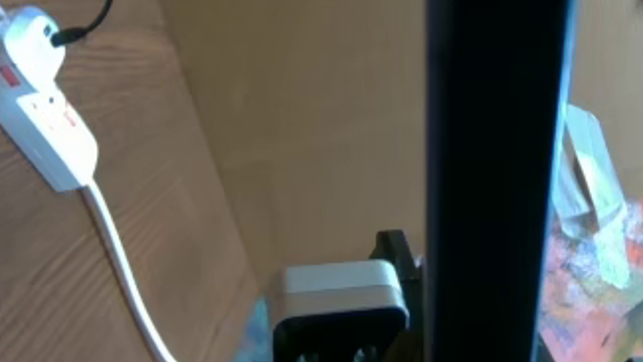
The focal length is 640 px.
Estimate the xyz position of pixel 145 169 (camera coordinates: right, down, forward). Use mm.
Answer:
(-190, -15, 767)

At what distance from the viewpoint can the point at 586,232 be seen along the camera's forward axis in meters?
0.984

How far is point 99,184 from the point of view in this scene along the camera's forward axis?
0.664 meters

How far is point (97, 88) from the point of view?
707 millimetres

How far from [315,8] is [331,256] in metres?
0.378

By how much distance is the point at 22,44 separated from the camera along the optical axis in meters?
0.492

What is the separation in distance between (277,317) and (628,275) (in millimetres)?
958

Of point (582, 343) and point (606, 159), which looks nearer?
point (606, 159)

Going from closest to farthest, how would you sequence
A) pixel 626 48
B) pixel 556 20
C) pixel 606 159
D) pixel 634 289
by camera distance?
pixel 556 20 < pixel 626 48 < pixel 606 159 < pixel 634 289

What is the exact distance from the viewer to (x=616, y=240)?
0.983 metres

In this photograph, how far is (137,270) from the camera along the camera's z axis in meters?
0.691

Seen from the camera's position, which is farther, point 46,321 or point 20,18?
point 46,321

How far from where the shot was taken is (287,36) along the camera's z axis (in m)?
0.932

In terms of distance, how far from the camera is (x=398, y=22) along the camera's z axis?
905mm

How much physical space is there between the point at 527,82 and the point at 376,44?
89.5 cm

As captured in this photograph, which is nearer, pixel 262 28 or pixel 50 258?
pixel 50 258

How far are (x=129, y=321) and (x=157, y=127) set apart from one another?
0.265m

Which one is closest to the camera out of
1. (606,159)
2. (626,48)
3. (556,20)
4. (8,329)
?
(556,20)

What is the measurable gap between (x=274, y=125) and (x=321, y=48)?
0.135 m

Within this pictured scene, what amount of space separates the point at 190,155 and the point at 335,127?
20.4 cm

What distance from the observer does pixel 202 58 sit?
37.69 inches

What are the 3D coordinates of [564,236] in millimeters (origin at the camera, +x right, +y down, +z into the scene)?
(390, 91, 990)

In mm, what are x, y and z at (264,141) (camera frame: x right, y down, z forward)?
(-80, -60, 982)
